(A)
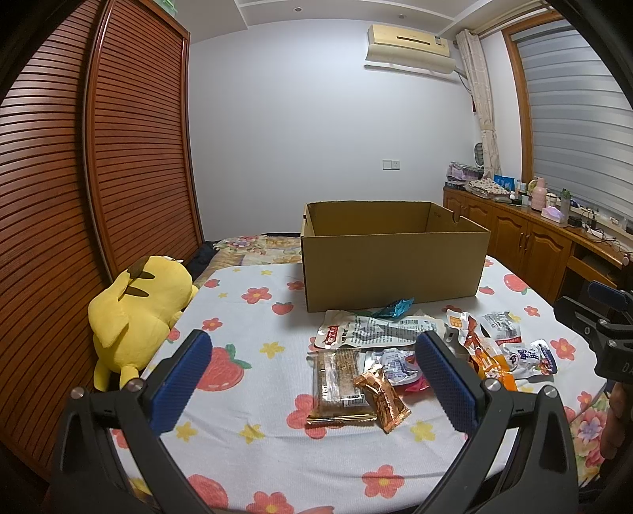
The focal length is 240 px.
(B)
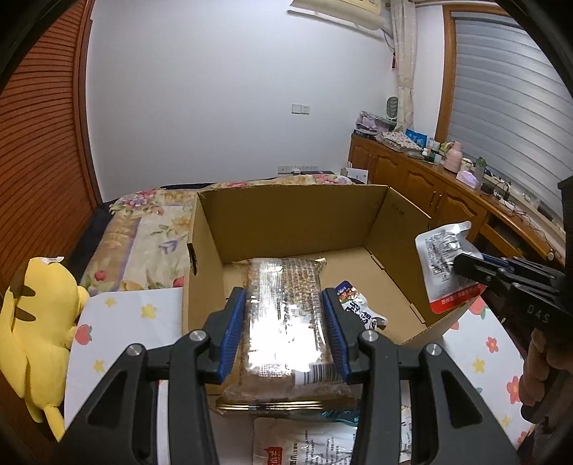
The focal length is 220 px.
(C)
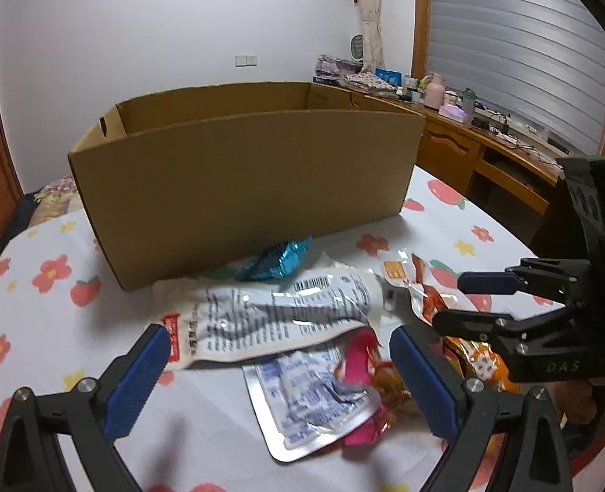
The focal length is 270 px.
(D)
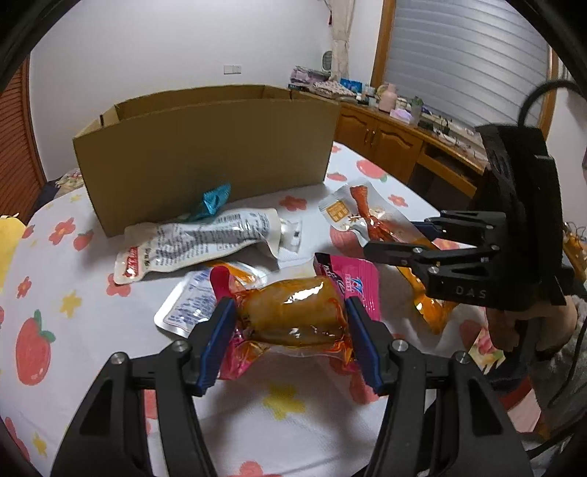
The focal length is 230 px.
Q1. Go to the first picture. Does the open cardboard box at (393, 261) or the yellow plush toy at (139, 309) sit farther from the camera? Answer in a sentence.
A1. The yellow plush toy is more distant.

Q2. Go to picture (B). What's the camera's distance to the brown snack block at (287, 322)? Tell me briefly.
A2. Close to 10.0 cm.

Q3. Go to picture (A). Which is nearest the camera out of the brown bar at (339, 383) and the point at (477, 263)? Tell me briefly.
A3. Should be the brown bar at (339, 383).

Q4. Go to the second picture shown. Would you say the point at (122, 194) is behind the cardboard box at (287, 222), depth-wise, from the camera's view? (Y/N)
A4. Y

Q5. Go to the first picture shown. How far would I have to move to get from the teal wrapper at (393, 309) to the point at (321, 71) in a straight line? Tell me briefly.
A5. About 219.9 cm, straight-line.

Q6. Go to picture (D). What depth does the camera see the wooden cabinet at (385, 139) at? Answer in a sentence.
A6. It's roughly 125.7 cm from the lens.

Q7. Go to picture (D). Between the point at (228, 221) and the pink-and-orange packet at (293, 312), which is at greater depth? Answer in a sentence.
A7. The point at (228, 221) is further.

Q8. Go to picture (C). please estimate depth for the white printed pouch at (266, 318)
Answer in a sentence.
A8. I'd say 16.6 cm.

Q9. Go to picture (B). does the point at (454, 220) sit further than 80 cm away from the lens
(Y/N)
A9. Y

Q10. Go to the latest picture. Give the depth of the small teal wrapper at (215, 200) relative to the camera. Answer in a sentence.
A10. The small teal wrapper at (215, 200) sits about 20.7 cm away.

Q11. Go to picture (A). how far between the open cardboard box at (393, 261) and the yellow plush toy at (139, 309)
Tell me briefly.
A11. Straight line: 61.9 cm.

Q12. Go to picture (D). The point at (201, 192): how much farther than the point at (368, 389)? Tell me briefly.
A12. About 10.2 cm.

